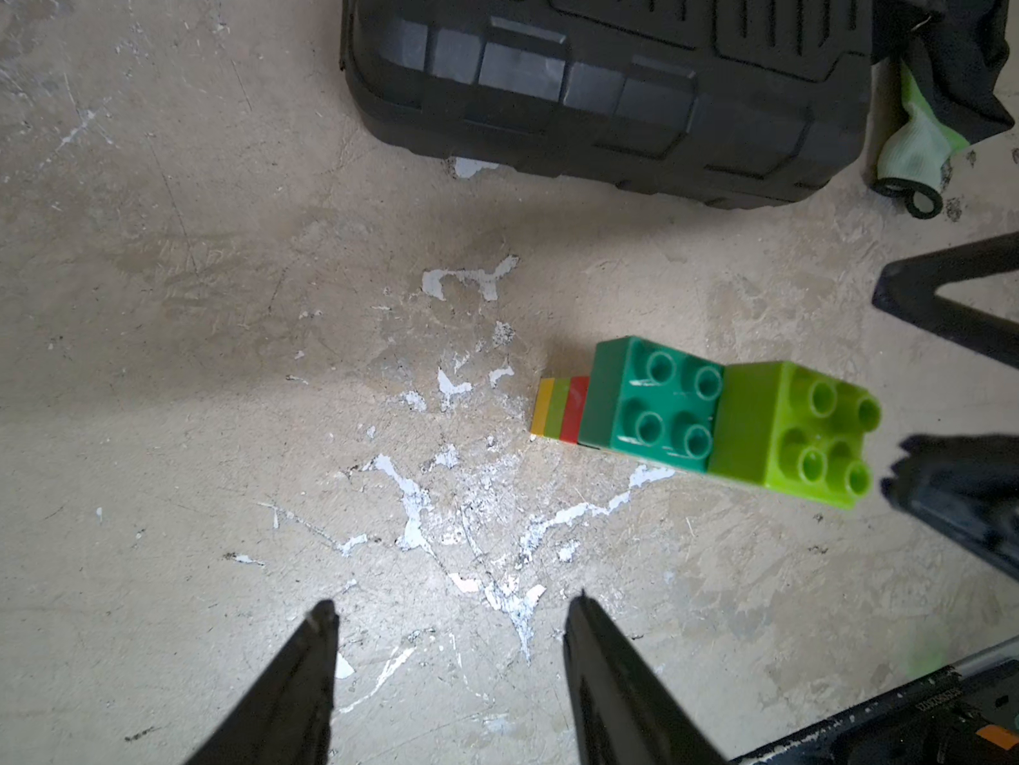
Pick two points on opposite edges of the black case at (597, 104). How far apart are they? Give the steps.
Physical span: about 26.0 cm
Opposite edges: (357, 104), (867, 104)
Span in pixels = 867 - 357 = 510 px
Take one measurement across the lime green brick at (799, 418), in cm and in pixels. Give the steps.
Physical span: about 3.0 cm
Opposite edges: (781, 491), (812, 370)
Span in pixels = sqrt((812 - 781)^2 + (491 - 370)^2) = 125 px
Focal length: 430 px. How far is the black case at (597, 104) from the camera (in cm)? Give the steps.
Distance = focal length * physical span / span in pixels = 430 * 26.0 / 510 = 21.9 cm
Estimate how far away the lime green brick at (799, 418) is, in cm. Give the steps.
Distance = focal length * physical span / span in pixels = 430 * 3.0 / 125 = 10.3 cm
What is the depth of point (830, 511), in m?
0.312
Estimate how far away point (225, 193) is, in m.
0.224
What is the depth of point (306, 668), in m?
0.074
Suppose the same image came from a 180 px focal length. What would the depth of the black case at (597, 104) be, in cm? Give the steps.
Distance = focal length * physical span / span in pixels = 180 * 26.0 / 510 = 9.2 cm
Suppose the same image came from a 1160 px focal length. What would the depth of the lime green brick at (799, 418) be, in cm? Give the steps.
Distance = focal length * physical span / span in pixels = 1160 * 3.0 / 125 = 27.8 cm
